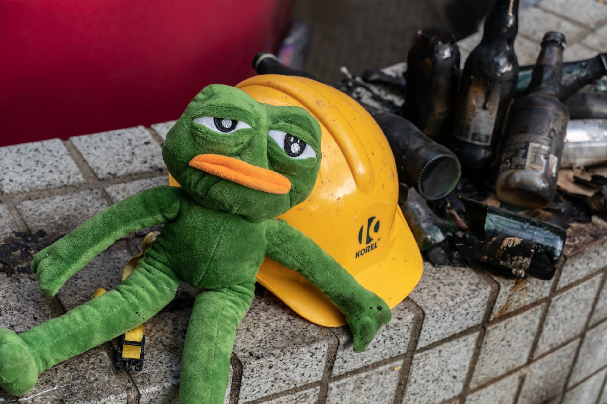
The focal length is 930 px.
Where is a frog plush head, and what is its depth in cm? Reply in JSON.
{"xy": [244, 153], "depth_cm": 81.2}
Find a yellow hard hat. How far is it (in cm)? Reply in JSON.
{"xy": [342, 202], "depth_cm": 94.0}
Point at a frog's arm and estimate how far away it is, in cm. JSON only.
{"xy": [103, 234], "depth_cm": 85.7}
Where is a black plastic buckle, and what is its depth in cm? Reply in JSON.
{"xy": [129, 361], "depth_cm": 86.7}
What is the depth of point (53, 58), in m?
1.416
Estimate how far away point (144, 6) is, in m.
1.474
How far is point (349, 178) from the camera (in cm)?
94.5
